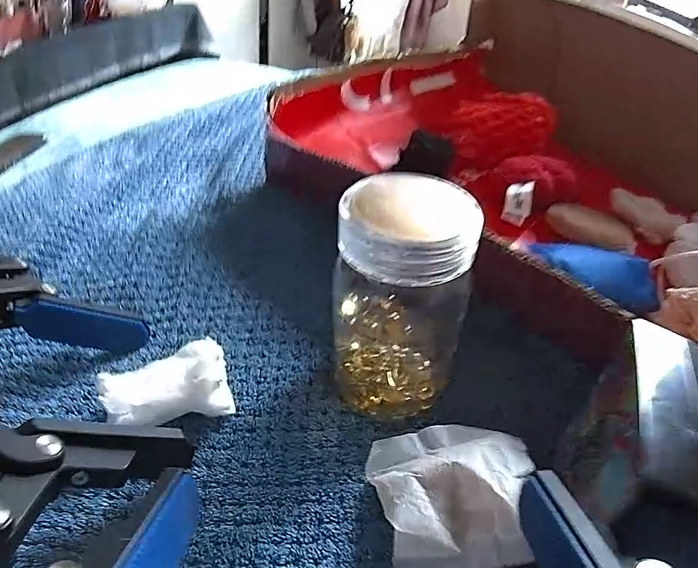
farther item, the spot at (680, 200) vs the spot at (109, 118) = spot at (109, 118)
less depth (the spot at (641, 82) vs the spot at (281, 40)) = spot at (641, 82)
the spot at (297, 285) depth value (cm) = 20
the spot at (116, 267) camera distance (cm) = 21
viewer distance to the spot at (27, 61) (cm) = 88
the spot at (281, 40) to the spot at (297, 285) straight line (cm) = 172
